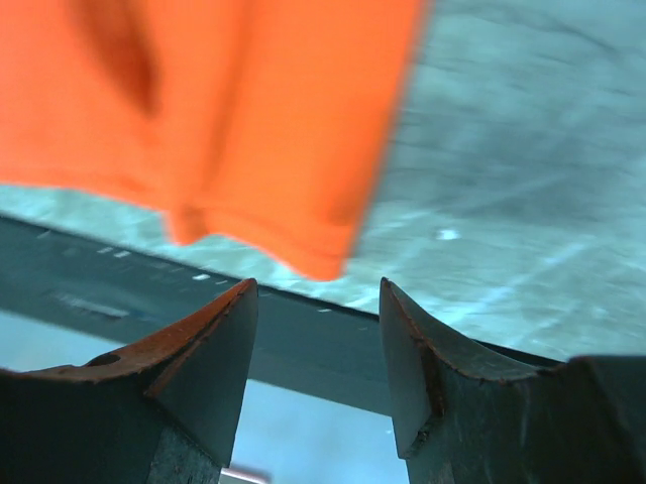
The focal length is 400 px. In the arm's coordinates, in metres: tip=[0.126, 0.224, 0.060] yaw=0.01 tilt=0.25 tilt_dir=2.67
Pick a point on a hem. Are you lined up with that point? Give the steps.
Hem: pixel (288, 252)
Going straight down, the gripper lands at: (339, 222)
Gap right in the image: about -0.025 m
Gap up in the image: about -0.022 m
Image right, in the arm's axes = (cos(yaw), sin(yaw)) = (cos(0.01), sin(0.01)) = (1.000, 0.010)
Image up, in the arm's axes = (-sin(yaw), cos(yaw)) = (-0.010, 1.000)
Move = gap right * image right + gap up * image up = -0.025 * (1.000, 0.010) + (-0.022) * (-0.010, 1.000) = (-0.025, -0.022) m
Target = tip + move = (0.126, 0.224) + (-0.025, -0.022) = (0.101, 0.202) m
Distance to move = sqrt((-0.025)^2 + (-0.022)^2) = 0.033 m
Lined up (within 0.02 m)? 0.033 >= 0.02, so no
